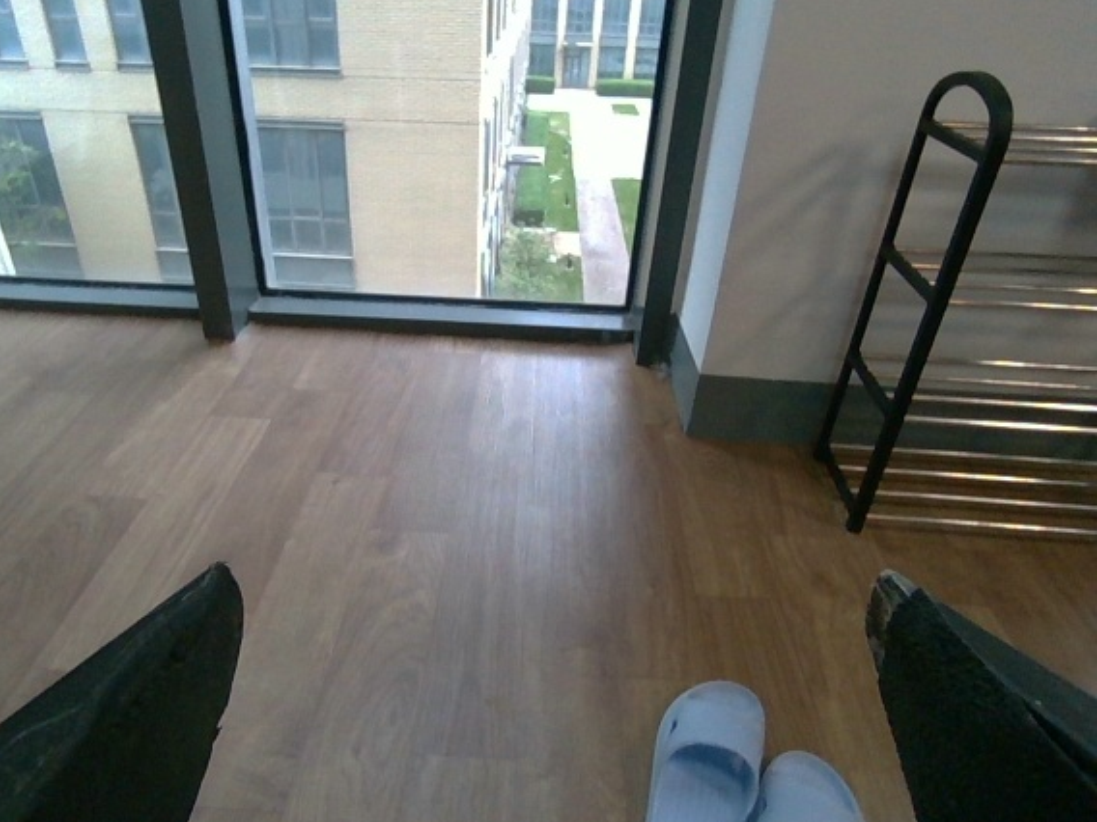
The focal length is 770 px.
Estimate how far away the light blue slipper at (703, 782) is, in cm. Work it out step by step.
Physical size ≈ 8.1 cm
Endpoints: (651, 776), (756, 790)
Apparent size = √((756 - 651)² + (790 - 776)²) = 106 px
Distance = focal length × physical size / apparent size = 770 × 8.1 / 106 = 58.8 cm
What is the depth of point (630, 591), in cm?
80.4
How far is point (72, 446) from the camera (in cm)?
102.6
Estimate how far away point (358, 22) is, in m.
1.267
